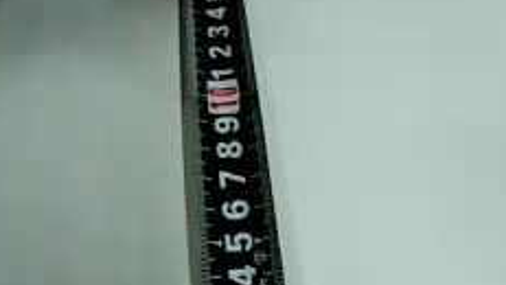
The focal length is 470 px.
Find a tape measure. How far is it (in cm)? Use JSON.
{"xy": [237, 266], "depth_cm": 11.9}
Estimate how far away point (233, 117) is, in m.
0.14
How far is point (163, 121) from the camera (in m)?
0.16
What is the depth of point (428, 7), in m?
0.18
